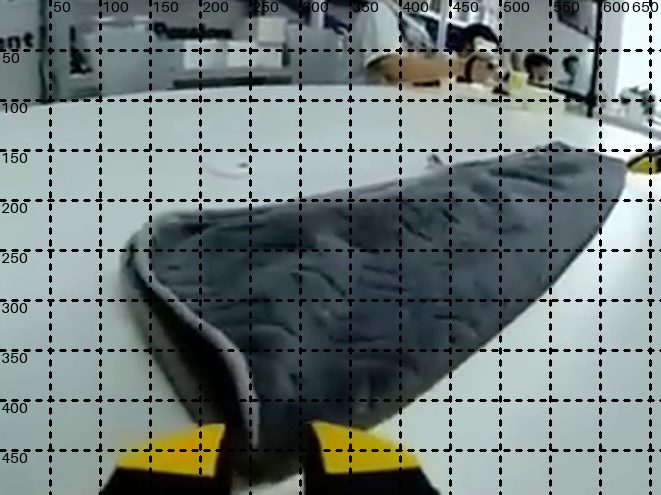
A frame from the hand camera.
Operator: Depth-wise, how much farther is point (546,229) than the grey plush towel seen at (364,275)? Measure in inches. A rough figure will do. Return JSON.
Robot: {"answer_in": 4}
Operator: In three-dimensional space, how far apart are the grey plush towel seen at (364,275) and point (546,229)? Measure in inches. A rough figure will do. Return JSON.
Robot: {"answer_in": 7}
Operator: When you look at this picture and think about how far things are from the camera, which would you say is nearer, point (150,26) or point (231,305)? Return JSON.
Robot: {"answer": "point (231,305)"}
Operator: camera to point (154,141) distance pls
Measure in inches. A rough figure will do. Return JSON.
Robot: {"answer_in": 20}
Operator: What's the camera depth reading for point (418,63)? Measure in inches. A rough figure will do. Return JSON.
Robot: {"answer_in": 58}
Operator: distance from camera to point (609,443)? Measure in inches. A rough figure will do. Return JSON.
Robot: {"answer_in": 6}
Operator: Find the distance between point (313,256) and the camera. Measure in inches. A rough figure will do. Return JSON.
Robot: {"answer_in": 9}
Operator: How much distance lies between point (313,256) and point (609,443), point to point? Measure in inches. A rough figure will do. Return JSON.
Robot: {"answer_in": 7}
